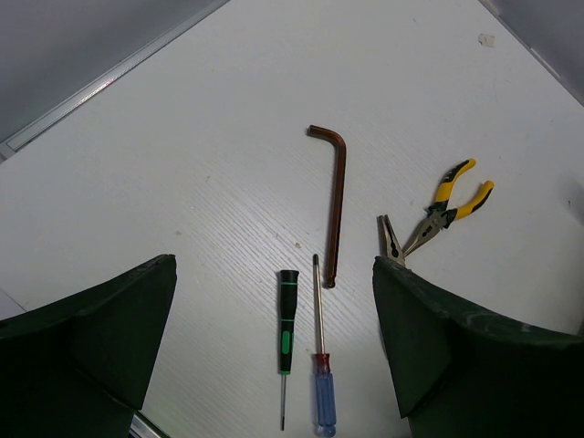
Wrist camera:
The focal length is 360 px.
Prompt: how far sideways is the brown L-shaped hex key seen at <321, 132> from the tool tip
Use mm.
Response: 45 millimeters to the right

Prompt: side-to-side offset of the pliers seen at <439, 218> from fingertips
Use mm.
Response: 184 millimeters to the right

Prompt: Under 100 millimeters from my fingertips to the green screwdriver seen at <288, 277>? True or false?
Response: false

Prompt: How much reach is still needed along the approach axis to get level with the pliers seen at <439, 218> (mm)?
Response: approximately 188 millimeters

